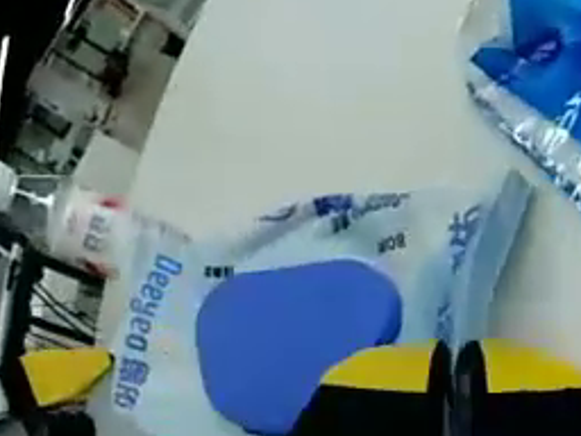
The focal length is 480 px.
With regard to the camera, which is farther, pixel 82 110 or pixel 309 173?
pixel 82 110

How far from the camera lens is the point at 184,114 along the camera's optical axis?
0.60 meters

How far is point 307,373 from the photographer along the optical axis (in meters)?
0.17

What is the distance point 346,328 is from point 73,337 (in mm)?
1580

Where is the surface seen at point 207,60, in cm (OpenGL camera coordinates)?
(-12.2, 20.6, -62.7)

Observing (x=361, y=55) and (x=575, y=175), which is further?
(x=361, y=55)

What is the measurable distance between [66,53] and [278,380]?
5836mm

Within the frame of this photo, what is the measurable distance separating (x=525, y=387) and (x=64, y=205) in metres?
0.30

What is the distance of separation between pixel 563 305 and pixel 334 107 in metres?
0.19

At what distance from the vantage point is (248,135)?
380mm

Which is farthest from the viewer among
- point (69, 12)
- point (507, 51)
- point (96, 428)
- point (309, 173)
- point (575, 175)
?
point (69, 12)

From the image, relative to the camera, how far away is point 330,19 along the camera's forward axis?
0.34 metres

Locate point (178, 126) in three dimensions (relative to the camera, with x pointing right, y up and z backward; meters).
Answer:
(-0.151, 0.112, -0.610)

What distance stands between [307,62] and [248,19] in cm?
24.5

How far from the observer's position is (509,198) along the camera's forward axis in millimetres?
135

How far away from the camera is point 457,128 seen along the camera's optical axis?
0.610 feet

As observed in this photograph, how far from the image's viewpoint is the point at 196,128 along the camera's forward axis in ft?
1.74

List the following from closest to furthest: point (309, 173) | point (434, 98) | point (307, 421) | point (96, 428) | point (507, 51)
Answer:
point (307, 421)
point (507, 51)
point (434, 98)
point (309, 173)
point (96, 428)

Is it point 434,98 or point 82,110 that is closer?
point 434,98

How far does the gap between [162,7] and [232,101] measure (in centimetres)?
316.3

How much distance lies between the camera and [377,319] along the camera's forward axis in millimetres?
161

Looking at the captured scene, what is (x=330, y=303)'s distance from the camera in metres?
0.18

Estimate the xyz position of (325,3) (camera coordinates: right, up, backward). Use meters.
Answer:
(0.022, 0.170, -0.358)
